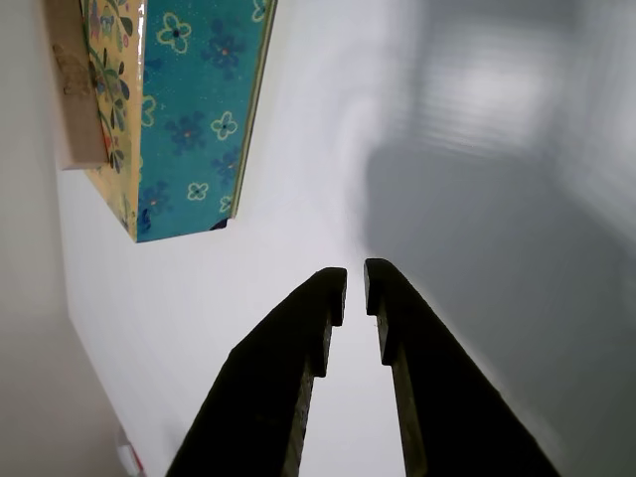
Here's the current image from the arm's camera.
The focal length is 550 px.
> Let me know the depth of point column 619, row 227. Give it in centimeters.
11.7 cm or so.
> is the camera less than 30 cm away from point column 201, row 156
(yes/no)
yes
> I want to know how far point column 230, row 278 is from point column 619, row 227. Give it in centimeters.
The distance is about 17.9 cm.
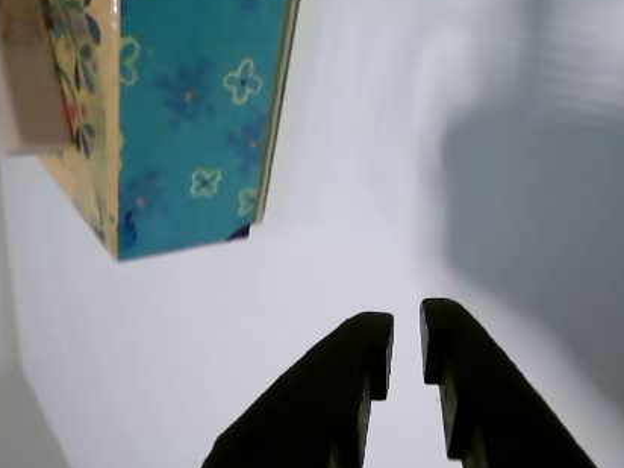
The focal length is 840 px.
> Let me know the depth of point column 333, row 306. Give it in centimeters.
22.4 cm or so.
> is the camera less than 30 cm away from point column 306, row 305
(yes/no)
yes
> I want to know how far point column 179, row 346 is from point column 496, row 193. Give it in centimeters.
The distance is about 16.9 cm.
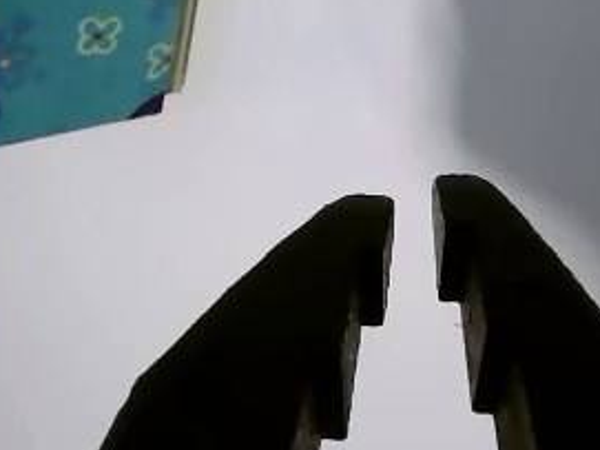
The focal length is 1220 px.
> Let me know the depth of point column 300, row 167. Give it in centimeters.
22.0 cm or so.
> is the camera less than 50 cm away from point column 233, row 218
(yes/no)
yes
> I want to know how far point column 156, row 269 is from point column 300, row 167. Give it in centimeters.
The distance is about 6.3 cm.
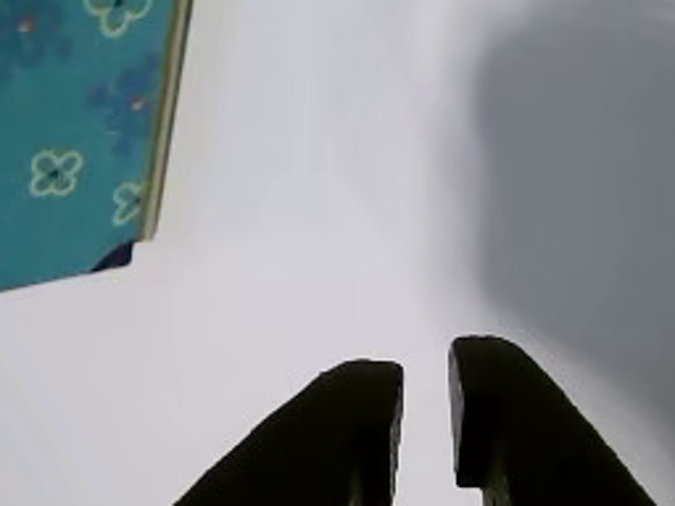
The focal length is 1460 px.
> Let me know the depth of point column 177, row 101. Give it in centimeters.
23.3 cm or so.
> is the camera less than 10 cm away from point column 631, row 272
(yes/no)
no
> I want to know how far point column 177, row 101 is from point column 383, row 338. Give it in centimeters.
The distance is about 5.6 cm.
